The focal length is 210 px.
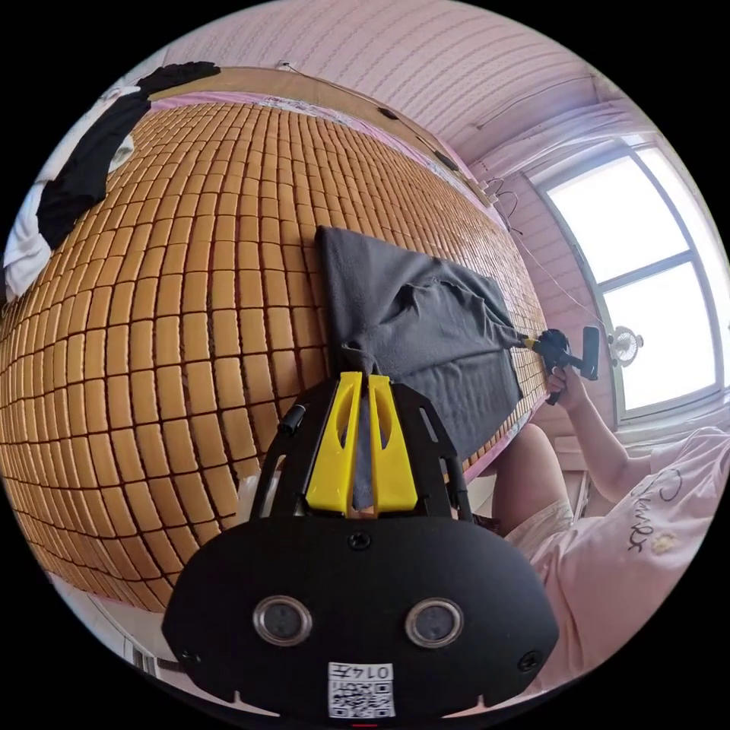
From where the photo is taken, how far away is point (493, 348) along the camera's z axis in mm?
386

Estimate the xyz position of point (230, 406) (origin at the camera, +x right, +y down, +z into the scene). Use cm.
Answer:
(-11.0, 2.7, 15.0)

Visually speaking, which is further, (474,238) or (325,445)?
(474,238)

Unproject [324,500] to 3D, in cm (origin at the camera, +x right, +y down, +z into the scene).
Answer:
(-1.4, 4.1, 6.0)

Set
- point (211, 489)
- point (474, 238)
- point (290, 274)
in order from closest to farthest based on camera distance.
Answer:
point (211, 489) → point (290, 274) → point (474, 238)

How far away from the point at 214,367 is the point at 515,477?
66.3 cm

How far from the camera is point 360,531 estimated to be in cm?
4.8

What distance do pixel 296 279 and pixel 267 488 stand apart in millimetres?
200

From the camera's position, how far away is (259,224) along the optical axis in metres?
0.190

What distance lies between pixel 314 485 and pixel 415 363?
21.4cm

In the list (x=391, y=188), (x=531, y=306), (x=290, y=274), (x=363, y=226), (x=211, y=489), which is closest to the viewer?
(x=211, y=489)

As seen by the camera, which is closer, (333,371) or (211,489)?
(211,489)

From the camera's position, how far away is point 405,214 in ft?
1.181

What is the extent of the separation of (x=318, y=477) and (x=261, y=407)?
0.396ft

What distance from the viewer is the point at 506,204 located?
1333 millimetres

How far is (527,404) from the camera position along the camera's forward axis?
0.524 m

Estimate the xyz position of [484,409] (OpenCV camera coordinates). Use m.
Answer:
(0.205, 0.065, 0.343)

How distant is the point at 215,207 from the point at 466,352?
39.9cm

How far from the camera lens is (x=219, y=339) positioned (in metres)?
0.152

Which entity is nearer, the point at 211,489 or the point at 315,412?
the point at 315,412

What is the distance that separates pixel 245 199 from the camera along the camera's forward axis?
0.181 metres

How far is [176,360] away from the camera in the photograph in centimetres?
12.9

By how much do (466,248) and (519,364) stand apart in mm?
361
